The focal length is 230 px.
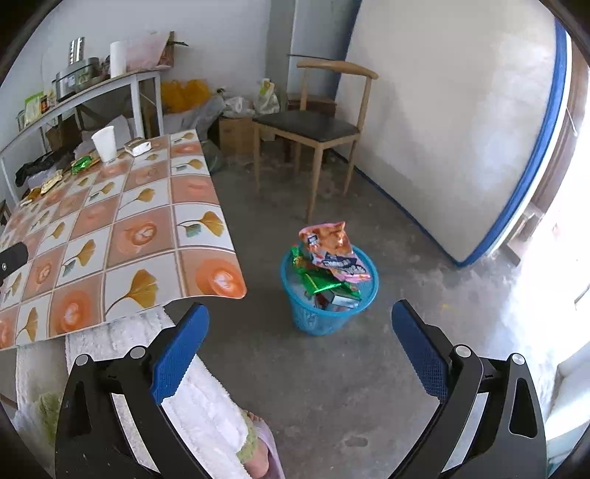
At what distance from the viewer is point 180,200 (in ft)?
0.964

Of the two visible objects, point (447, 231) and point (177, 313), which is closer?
point (177, 313)

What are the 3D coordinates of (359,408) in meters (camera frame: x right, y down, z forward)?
(0.163, 0.470, 0.506)

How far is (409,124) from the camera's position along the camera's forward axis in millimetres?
1008

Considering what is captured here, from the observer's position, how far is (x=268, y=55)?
1.551m

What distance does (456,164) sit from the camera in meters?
0.833

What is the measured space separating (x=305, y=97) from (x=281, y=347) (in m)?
1.144

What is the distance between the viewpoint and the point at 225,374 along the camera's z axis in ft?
1.779

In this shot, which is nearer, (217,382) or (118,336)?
(118,336)

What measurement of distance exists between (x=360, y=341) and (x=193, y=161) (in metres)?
0.682

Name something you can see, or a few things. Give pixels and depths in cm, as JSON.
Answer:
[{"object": "pink snack bag", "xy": [332, 251], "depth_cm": 62.3}, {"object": "blue basket", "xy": [325, 317], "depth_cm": 52.1}]

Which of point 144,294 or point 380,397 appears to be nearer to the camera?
point 144,294

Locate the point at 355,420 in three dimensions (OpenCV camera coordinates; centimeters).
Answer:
(14.8, 49.5, 47.8)

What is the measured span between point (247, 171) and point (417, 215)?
1.040 m

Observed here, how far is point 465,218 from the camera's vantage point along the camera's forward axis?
0.858 metres

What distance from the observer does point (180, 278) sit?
0.200 m

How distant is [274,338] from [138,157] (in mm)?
632

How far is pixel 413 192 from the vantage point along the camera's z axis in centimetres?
111.3
